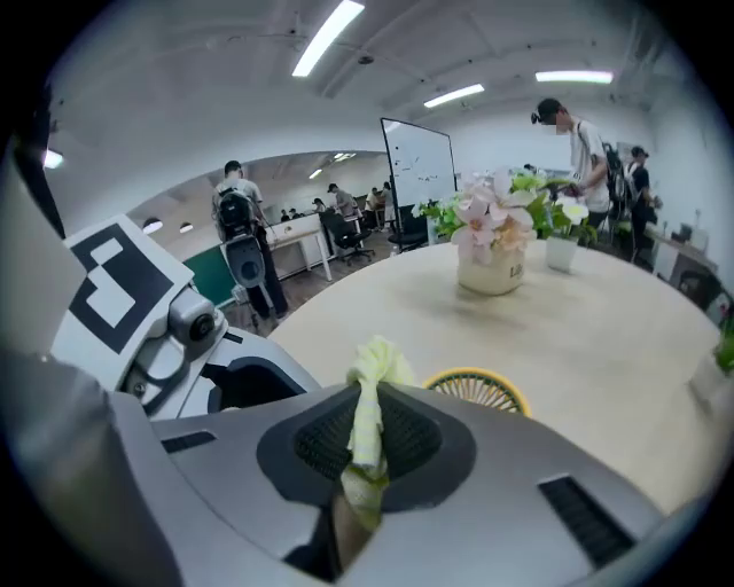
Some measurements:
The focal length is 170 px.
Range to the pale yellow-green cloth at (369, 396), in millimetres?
100 mm

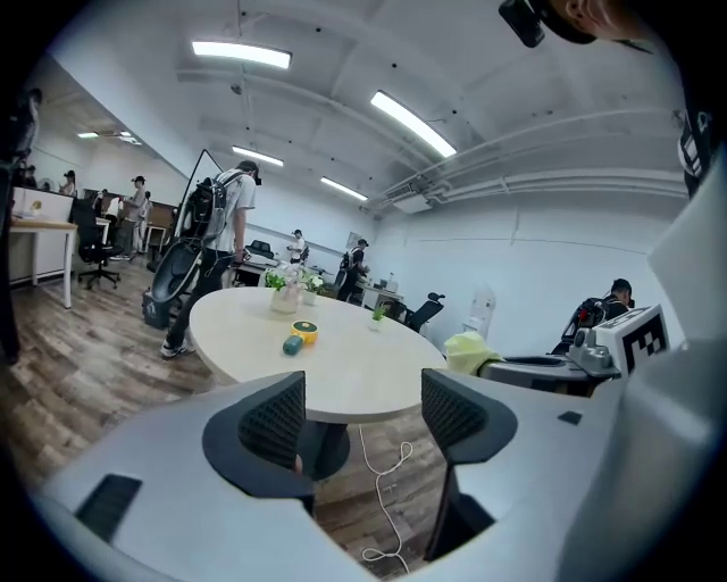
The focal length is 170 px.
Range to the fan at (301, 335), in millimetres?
438 mm

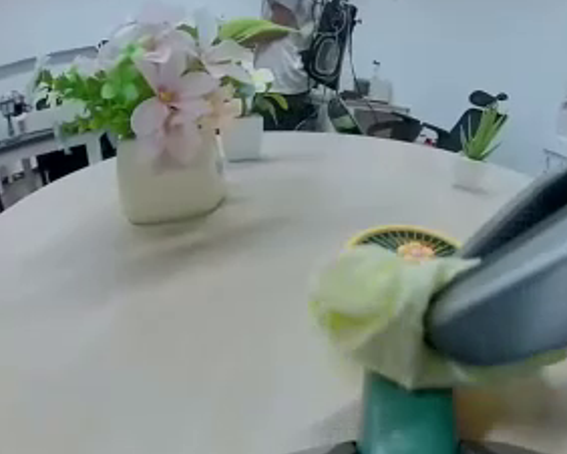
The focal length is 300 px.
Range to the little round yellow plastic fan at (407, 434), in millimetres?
79 mm

